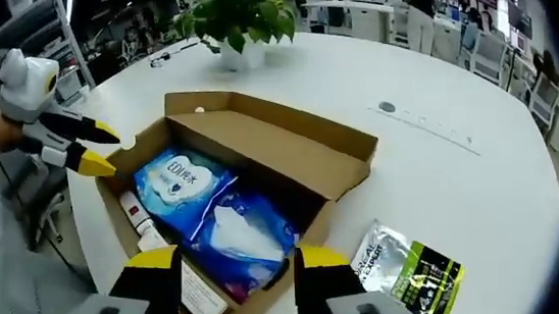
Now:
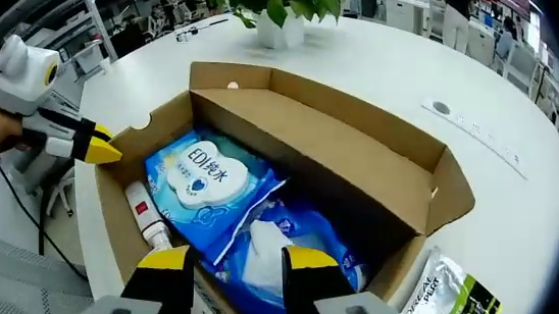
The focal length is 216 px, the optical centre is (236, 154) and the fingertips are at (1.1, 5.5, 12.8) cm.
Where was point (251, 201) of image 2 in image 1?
[213, 193]
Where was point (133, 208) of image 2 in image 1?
[127, 211]
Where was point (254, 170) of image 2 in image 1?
[216, 173]
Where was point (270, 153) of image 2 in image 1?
[227, 160]
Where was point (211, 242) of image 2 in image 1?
[187, 225]
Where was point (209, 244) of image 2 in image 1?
[186, 226]
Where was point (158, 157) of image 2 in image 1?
[144, 171]
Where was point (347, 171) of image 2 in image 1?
[282, 167]
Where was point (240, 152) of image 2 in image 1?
[205, 161]
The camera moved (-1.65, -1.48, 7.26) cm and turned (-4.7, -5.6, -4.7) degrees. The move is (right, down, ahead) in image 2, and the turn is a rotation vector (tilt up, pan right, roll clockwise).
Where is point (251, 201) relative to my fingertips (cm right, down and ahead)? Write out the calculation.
Match in image 1: (213, 193)
Lens distortion: small
With the camera's turn undone = (213, 193) rotated by (4.7, 5.6, 4.7) degrees = (232, 174)
Disparity in y = 174 - 201 = -27 px
Pixels from centre = 174 - 154 = 20 px
Depth = (focal length * move down - pixels from centre * move ahead) / disparity = (216 * (-1.48) - 20 * 7.26) / (-27) = (-319.68 - 145.2) / (-27) = -464.88 / (-27) = 17.2 cm
Right of the camera ~ 1.2 cm
Down from the camera ~ 3.9 cm
Offset = (right, down, depth) - fingertips = (1.2, 3.9, 17.2) - (1.1, 5.5, 12.8) = (0.1, -1.6, 4.4) cm
Between the fingers? no
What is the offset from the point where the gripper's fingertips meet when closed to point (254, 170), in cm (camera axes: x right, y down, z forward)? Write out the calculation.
Match in image 1: (216, 173)
Lens distortion: small
With the camera's turn undone = (216, 173) rotated by (4.7, 5.6, 4.7) degrees = (236, 154)
Disparity in x = 236 - 254 = -18 px
Pixels from centre = 236 - 236 = 0 px
Depth = (focal length * move right - pixels from centre * move ahead) / disparity = (216 * (-1.65) - 0 * 7.26) / (-18) = (-356.4 - 0) / (-18) = -356.4 / (-18) = 19.8 cm
Right of the camera = (x - centre x) * depth / focal length = (254 - 236) * 19.8 / 216 = 1.7 cm
Down from the camera = (y - centre y) * depth / focal length = (170 - 154) * 19.8 / 216 = 1.5 cm
Offset = (right, down, depth) - fingertips = (1.7, 1.5, 19.8) - (1.1, 5.5, 12.8) = (0.6, -4.0, 7.0) cm
Between the fingers? no
